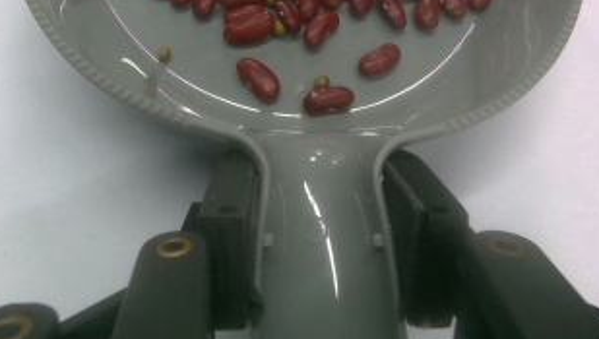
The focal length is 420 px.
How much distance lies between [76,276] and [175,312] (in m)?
0.076

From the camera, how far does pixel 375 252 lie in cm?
8.5

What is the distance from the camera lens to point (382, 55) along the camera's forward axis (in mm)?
149

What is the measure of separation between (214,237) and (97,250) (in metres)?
0.064

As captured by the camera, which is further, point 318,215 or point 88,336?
point 318,215

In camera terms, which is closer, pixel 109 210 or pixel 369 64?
pixel 109 210

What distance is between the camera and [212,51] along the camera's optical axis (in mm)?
145

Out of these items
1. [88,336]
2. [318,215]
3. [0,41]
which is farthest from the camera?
[0,41]

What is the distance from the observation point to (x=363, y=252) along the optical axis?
0.085m

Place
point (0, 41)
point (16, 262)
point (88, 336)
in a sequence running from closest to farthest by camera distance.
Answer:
point (88, 336)
point (16, 262)
point (0, 41)

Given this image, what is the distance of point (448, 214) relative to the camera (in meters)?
0.075

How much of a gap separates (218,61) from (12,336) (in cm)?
10.9

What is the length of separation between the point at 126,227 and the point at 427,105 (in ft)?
0.331

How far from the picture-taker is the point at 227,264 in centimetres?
7.4

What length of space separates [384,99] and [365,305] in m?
0.082

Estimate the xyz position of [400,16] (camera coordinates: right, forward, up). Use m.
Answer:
(0.038, 0.160, 0.058)

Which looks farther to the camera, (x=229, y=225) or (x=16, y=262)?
(x=16, y=262)

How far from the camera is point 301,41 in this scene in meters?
0.154

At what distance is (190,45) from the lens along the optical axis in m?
0.145

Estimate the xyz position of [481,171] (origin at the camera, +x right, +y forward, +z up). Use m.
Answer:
(0.062, 0.147, -0.001)

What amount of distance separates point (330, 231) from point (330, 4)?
0.105 meters

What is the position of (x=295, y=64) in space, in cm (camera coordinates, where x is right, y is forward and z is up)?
(-0.2, 14.8, 3.7)

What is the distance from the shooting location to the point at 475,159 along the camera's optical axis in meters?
0.148
